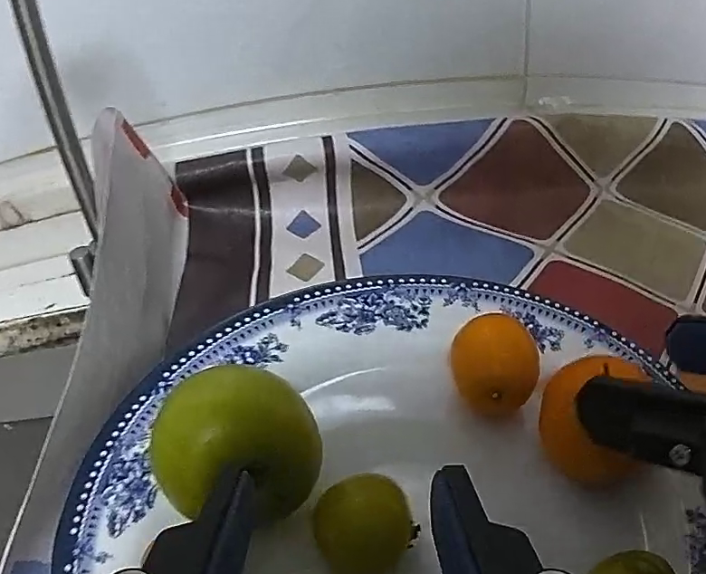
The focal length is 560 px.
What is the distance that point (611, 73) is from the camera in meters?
0.299

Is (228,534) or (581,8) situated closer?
(228,534)

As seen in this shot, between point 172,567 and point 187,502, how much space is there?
5.8 cm

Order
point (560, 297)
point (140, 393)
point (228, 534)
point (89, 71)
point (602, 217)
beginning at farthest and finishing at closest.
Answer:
point (602, 217) > point (89, 71) > point (560, 297) > point (140, 393) > point (228, 534)

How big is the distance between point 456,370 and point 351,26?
7.41 inches

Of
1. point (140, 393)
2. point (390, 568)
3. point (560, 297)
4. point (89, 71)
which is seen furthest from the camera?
point (89, 71)

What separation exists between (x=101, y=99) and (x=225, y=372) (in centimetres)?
19.8

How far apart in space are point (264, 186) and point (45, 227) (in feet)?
0.440

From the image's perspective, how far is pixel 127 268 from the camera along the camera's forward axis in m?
0.205

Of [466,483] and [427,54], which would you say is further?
[427,54]

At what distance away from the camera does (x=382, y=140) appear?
0.278 metres

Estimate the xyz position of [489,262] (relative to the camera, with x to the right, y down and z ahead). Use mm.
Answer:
(65, -12, 259)

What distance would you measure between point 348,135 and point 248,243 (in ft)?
0.247

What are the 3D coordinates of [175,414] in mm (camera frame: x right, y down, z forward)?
(-48, 33, 141)

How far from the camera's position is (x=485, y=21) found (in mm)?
274

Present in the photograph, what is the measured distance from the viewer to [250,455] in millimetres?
139

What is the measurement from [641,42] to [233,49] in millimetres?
240

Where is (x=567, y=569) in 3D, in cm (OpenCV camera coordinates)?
(6.4, 8.1, 14.0)

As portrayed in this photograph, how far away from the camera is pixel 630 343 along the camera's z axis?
0.194m

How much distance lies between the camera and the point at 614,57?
29.3 centimetres

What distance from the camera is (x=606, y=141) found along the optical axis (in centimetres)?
29.3

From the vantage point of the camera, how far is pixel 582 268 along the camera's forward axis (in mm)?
251

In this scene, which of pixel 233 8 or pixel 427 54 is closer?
pixel 233 8
